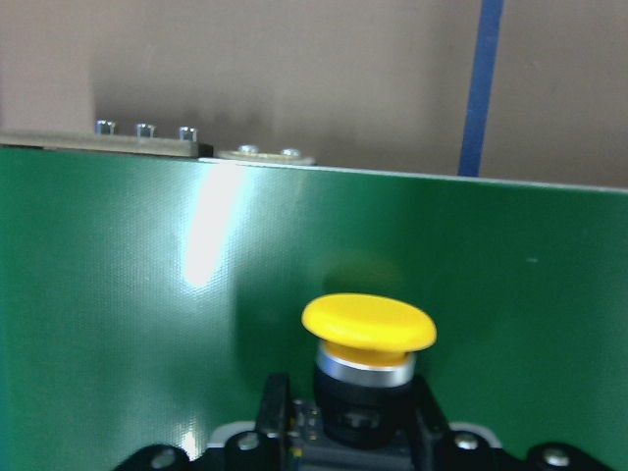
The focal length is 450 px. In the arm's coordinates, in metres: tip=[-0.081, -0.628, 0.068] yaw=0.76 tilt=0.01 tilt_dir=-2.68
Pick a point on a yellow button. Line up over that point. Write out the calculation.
Yellow button: pixel (369, 323)
Where the gripper would land: (351, 400)
Offset right in the picture ≈ 0.005 m
Offset up in the picture ≈ 0.034 m
Picture right, in the arm's axes = (cos(yaw), sin(yaw)) = (cos(0.76), sin(0.76)) = (0.725, 0.689)
Picture up, in the arm's axes = (-sin(yaw), cos(yaw)) = (-0.689, 0.725)
Move = offset right × picture right + offset up × picture up = 0.005 × (0.725, 0.689) + 0.034 × (-0.689, 0.725) = (-0.020, 0.028) m
Goal = tip + move = (-0.081, -0.628) + (-0.020, 0.028) = (-0.101, -0.600) m
Distance to move = √((-0.020)² + 0.028²) = 0.034 m
Lined up to begin with (within 0.02 m)? 0.034 ≥ 0.02, so no
